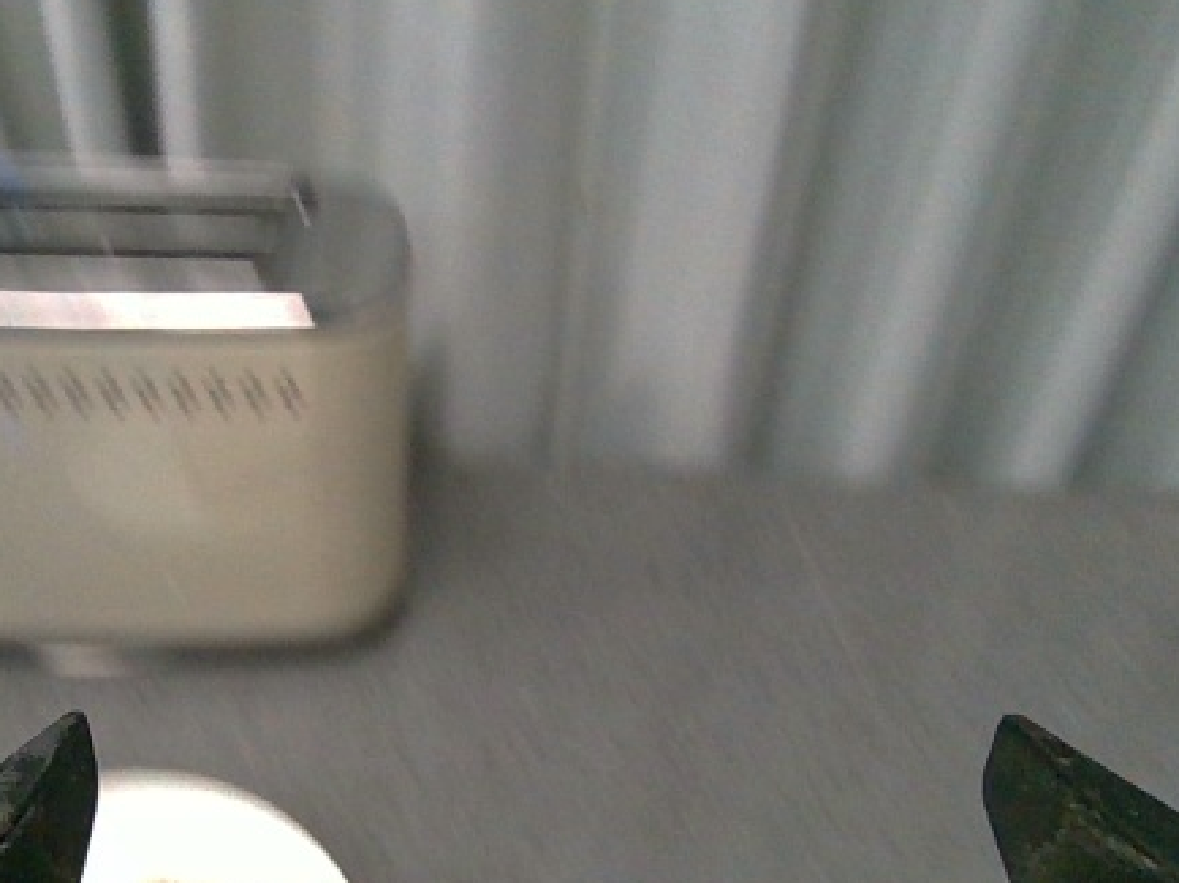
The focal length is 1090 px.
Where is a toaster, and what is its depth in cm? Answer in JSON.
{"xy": [107, 403], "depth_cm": 40.8}
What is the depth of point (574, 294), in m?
0.645
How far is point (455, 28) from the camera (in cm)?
53.1
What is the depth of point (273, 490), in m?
0.435
